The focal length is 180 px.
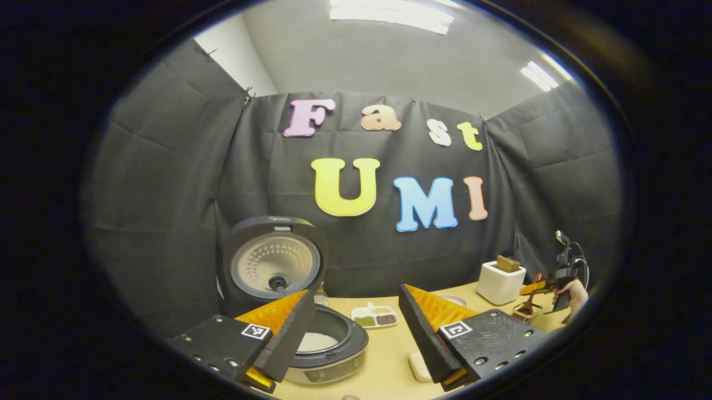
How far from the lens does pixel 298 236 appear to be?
35.7cm

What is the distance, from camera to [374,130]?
999 mm

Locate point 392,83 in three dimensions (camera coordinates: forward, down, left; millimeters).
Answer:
(1926, -1901, -500)

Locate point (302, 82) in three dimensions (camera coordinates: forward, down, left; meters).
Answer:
(2.048, -2.111, 0.834)

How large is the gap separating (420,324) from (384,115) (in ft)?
3.977

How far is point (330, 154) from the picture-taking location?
3.052 feet

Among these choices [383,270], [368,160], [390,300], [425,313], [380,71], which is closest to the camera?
[425,313]

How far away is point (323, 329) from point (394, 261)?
55.8 centimetres

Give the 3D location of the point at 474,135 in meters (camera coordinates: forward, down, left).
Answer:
(1.081, -0.598, -0.925)

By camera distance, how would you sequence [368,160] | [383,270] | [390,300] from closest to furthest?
1. [390,300]
2. [383,270]
3. [368,160]

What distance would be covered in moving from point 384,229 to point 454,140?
87.8 cm

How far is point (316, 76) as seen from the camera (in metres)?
1.932

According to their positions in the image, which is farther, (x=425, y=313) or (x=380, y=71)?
(x=380, y=71)

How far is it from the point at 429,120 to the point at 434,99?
1590 mm

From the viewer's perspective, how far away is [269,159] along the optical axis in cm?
87.0

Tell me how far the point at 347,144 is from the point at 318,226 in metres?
0.539

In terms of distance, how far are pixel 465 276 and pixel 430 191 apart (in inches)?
25.64

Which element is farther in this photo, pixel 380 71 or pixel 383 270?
pixel 380 71

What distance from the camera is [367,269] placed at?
0.811 metres

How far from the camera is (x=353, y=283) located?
2.598 ft

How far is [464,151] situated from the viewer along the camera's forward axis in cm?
103.5

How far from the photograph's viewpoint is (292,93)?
3.326 ft
